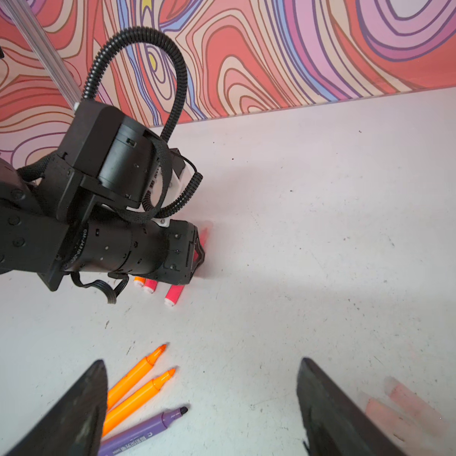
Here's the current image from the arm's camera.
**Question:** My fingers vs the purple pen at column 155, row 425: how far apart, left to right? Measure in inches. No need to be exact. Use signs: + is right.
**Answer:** -2

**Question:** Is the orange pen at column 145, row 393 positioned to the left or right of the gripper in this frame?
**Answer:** left

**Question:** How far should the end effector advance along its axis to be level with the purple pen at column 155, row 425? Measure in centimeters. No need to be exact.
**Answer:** 9

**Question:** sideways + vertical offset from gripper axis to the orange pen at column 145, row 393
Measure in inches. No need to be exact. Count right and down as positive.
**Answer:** [-2, 8]

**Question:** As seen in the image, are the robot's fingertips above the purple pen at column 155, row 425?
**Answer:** yes

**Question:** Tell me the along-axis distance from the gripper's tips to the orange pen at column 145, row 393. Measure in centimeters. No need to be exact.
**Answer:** 12

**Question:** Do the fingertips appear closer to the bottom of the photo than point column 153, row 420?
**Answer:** no

